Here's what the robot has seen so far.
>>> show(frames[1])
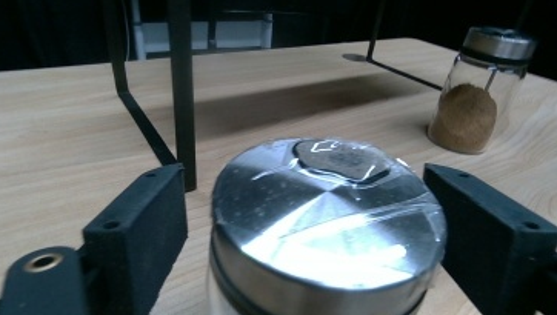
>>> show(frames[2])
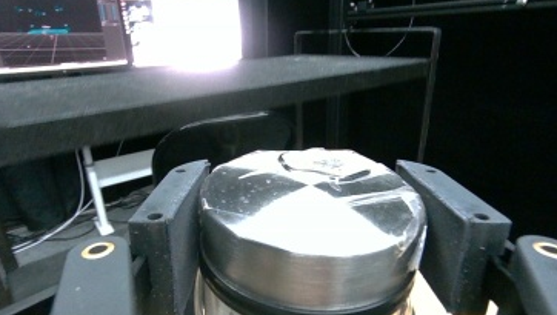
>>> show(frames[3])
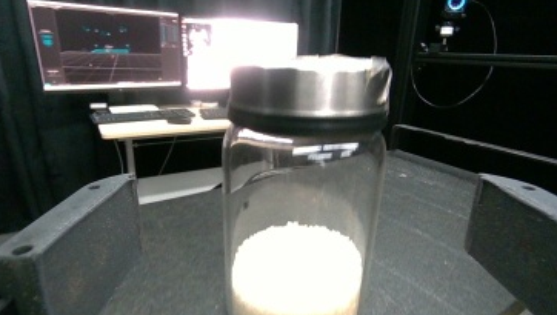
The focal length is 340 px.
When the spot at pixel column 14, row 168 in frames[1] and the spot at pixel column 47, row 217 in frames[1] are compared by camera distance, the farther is the spot at pixel column 14, row 168 in frames[1].
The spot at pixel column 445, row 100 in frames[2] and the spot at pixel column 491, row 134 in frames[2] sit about 20 centimetres from each other.
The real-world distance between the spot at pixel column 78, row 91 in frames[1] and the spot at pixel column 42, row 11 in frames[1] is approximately 167 centimetres.
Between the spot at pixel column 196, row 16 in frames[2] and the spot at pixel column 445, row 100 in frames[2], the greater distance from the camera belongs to the spot at pixel column 196, row 16 in frames[2].
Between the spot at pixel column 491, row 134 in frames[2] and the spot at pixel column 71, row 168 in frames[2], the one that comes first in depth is the spot at pixel column 491, row 134 in frames[2].
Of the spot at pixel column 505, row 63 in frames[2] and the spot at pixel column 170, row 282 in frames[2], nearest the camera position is the spot at pixel column 170, row 282 in frames[2].
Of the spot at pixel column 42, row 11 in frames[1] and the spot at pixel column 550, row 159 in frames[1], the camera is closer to the spot at pixel column 550, row 159 in frames[1].
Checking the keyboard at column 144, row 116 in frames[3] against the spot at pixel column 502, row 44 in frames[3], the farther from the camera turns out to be the keyboard at column 144, row 116 in frames[3].
